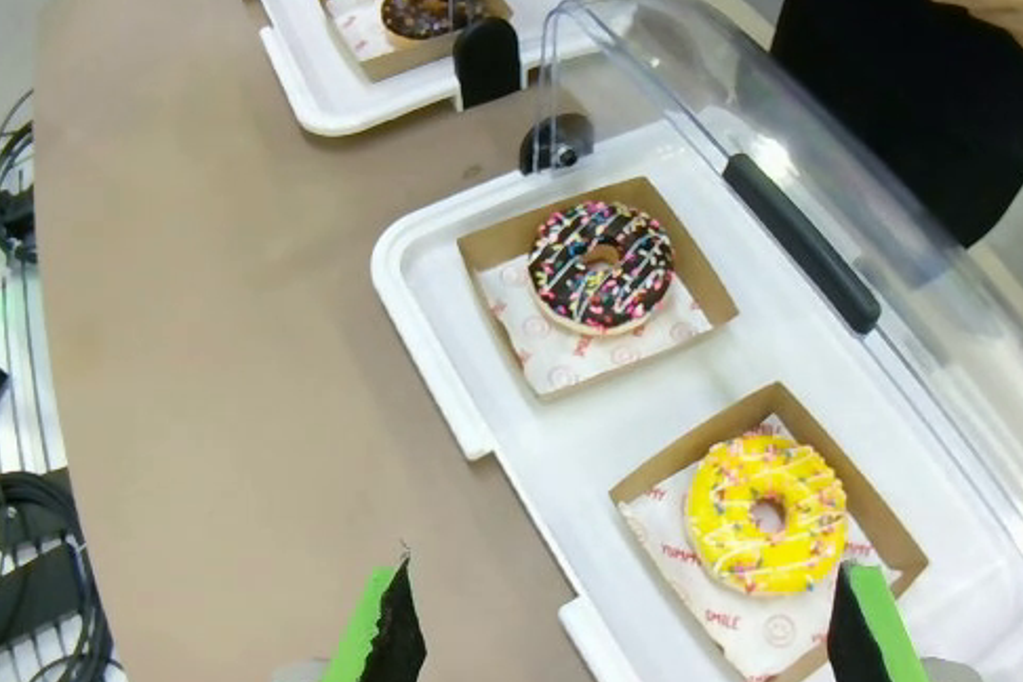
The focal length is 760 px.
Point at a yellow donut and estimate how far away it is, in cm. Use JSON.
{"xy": [756, 470], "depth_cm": 41.8}
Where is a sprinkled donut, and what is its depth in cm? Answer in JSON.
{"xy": [588, 297], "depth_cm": 47.0}
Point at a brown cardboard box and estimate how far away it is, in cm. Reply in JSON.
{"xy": [883, 525], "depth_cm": 41.7}
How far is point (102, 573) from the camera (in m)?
0.394
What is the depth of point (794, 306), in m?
0.513
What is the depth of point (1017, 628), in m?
0.403
